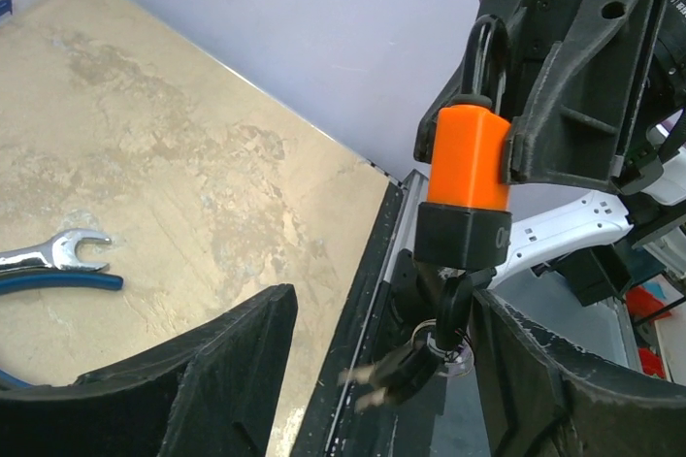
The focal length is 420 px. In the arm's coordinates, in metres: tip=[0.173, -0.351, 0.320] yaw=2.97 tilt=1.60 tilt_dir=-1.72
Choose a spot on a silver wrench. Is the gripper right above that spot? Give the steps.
Silver wrench: at (52, 255)
Going straight down, the gripper lands at: (380, 296)
Offset right in the image: about -0.171 m
Offset up in the image: about 0.147 m
Image right, in the arm's axes = (cos(yaw), sin(yaw)) = (cos(2.97), sin(2.97)) = (-0.985, 0.171)
Image up, in the arm's axes = (-sin(yaw), cos(yaw)) = (-0.171, -0.985)
Move = offset right * image right + offset up * image up = -0.171 * (-0.985, 0.171) + 0.147 * (-0.171, -0.985) = (0.143, -0.174) m
New position = tip + move = (0.173, -0.351) + (0.143, -0.174) = (0.316, -0.525) m
Distance to move = sqrt(0.143^2 + (-0.174)^2) = 0.225 m
Lined up (within 0.02 m)? 0.225 >= 0.02, so no
